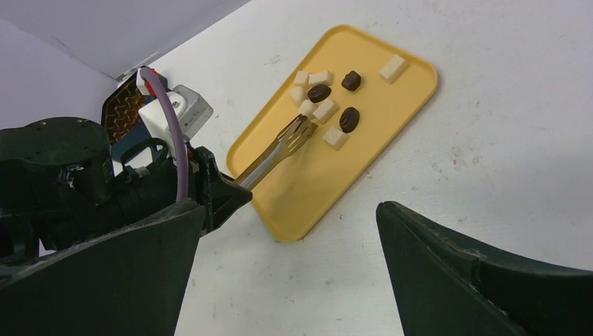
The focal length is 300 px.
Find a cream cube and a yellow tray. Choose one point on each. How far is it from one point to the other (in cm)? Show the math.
Cream cube: pixel (396, 66), depth ≈ 40.1 cm
Yellow tray: pixel (301, 188), depth ≈ 43.7 cm
Gap in the image plane ≈ 20.6 cm
Depth gap = 43.7 - 40.1 = 3.6 cm
Total distance = √(gap in the image plane² + depth gap²) = √(20.6² + 3.6²) = 20.9 cm
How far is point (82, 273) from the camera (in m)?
0.067
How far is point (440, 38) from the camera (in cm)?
39.8
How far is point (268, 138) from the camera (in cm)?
50.6
